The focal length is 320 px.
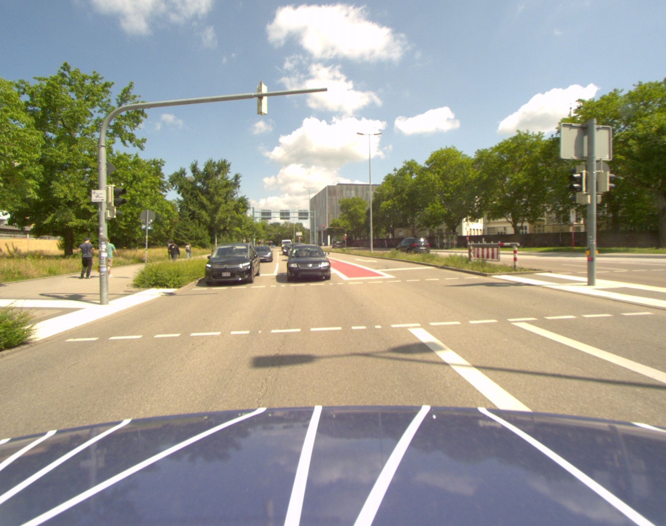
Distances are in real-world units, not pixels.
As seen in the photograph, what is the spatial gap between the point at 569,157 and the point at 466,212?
5122cm

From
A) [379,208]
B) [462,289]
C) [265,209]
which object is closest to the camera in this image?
[462,289]

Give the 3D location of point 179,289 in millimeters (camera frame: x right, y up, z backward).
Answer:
(-5690, -985, -11542)

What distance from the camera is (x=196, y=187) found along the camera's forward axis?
59460 mm

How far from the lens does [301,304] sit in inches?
342

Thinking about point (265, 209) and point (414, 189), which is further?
point (414, 189)

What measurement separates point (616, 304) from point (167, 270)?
13.3 metres

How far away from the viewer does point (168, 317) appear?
751cm

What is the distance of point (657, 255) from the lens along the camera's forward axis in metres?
20.9

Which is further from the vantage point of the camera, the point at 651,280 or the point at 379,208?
the point at 379,208

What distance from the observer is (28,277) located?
1271 cm

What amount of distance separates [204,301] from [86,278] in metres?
7.47

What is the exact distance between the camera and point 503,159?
47.3m

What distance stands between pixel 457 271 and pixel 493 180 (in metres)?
37.3

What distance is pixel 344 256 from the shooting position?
3256 centimetres

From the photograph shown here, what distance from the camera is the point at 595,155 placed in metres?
8.82

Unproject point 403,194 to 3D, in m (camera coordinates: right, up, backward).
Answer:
(13.45, 13.18, -61.39)

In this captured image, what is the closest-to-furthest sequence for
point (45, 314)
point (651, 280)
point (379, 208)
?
point (45, 314) < point (651, 280) < point (379, 208)

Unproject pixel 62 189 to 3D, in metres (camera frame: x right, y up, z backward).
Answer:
(-16.10, 4.38, -18.04)

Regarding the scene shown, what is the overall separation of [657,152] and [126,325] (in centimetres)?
3257

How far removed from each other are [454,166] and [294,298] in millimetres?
53669

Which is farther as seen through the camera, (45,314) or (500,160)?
(500,160)

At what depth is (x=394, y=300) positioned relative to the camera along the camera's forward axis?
8946 mm
